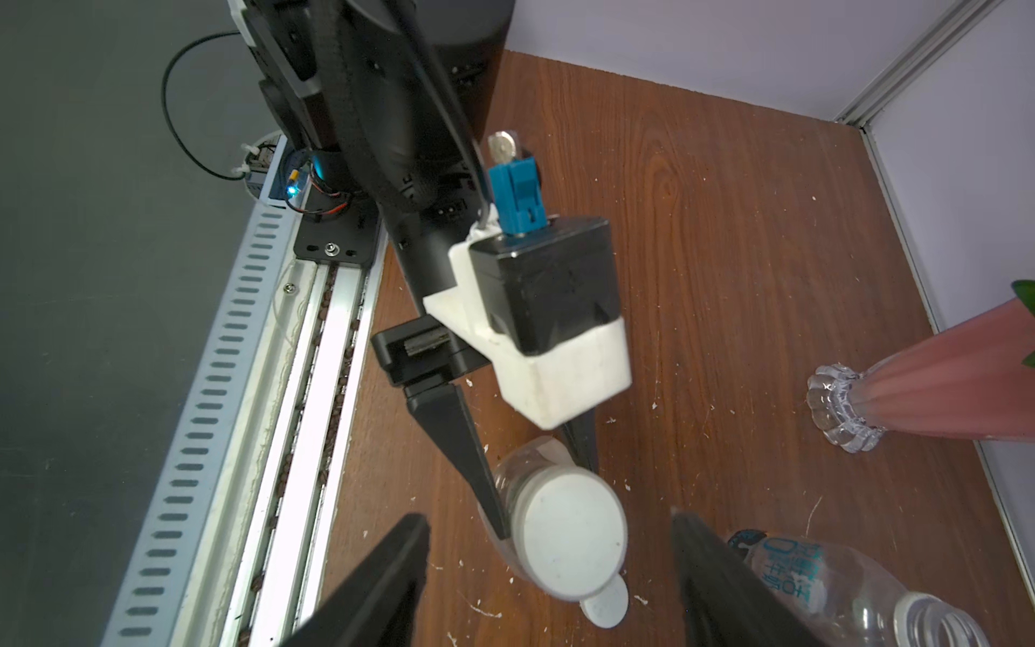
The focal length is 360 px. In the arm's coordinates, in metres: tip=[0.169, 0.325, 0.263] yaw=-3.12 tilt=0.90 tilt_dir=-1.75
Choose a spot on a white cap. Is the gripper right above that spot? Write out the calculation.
White cap: pixel (569, 517)
Spot straight below the gripper: (467, 506)
Offset right in the image ≈ 0.025 m
Offset up in the image ≈ 0.001 m
Image right, in the arm's axes = (cos(yaw), sin(yaw)) = (cos(-3.12), sin(-3.12)) = (-1.000, -0.022)
Image up, in the arm's axes = (-sin(yaw), cos(yaw)) = (0.022, -1.000)
Move = offset right × image right + offset up × image up = 0.025 × (-1.000, -0.022) + 0.001 × (0.022, -1.000) = (-0.025, -0.002) m
Target = tip + move = (0.169, 0.325) + (-0.025, -0.002) = (0.144, 0.323) m
Length of the move = √((-0.025)² + (-0.002)²) = 0.025 m
Lined up (within 0.02 m)? 0.025 ≥ 0.02, so no
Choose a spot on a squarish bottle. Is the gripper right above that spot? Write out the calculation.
Squarish bottle: pixel (857, 607)
Spot straight below the gripper: (467, 506)
Offset right in the image ≈ 0.225 m
Offset up in the image ≈ -0.047 m
Image right, in the arm's axes = (cos(yaw), sin(yaw)) = (cos(-3.12), sin(-3.12)) = (-1.000, -0.022)
Image up, in the arm's axes = (-sin(yaw), cos(yaw)) = (0.022, -1.000)
Move = offset right × image right + offset up × image up = 0.225 × (-1.000, -0.022) + (-0.047) × (0.022, -1.000) = (-0.226, 0.042) m
Target = tip + move = (0.169, 0.325) + (-0.226, 0.042) = (-0.057, 0.367) m
Length of the move = √((-0.226)² + 0.042²) = 0.230 m
Lined up (within 0.02 m)? 0.230 ≥ 0.02, so no
